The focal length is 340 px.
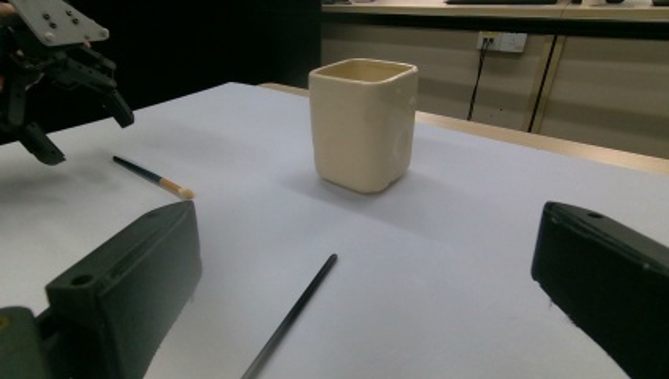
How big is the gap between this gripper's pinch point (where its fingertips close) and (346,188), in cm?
23.6

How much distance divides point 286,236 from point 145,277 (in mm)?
228

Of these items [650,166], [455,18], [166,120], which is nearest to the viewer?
[650,166]

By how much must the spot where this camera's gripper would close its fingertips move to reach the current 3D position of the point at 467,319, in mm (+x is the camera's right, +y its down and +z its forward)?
(75, 75, 100)

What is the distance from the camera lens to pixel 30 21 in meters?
0.29

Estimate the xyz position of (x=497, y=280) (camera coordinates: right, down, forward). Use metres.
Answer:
(0.115, 0.064, 0.239)

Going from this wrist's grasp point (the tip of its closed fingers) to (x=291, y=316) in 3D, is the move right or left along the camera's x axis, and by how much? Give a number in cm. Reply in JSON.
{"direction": "left", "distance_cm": 3.6}

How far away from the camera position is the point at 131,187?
1.200 ft

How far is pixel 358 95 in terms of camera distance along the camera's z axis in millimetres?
281

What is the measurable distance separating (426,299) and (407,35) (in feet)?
4.96

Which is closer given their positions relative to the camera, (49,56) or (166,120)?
(49,56)

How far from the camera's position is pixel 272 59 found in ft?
4.28

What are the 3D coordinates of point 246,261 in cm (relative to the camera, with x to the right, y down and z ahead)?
(-6.7, 5.6, 26.4)

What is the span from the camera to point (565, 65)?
124.0cm

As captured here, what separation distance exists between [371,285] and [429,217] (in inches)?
3.83

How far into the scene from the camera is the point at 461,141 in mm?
438

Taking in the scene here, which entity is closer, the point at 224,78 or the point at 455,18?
the point at 455,18

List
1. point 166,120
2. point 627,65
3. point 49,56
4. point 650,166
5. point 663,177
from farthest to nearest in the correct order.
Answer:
point 627,65 → point 166,120 → point 650,166 → point 663,177 → point 49,56

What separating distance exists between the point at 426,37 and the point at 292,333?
4.985 ft

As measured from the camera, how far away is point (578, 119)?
1.28 m

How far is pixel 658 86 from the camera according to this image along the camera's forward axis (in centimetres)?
111.3

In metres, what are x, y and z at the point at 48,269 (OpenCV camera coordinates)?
(-0.220, 0.062, 0.262)

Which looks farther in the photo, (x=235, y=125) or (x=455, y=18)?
(x=455, y=18)

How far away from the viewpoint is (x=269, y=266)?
0.26m

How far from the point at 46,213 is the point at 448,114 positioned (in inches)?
59.44

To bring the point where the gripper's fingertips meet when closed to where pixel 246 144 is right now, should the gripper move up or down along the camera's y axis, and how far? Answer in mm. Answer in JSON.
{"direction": "up", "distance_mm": 64}

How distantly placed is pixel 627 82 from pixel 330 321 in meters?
1.44
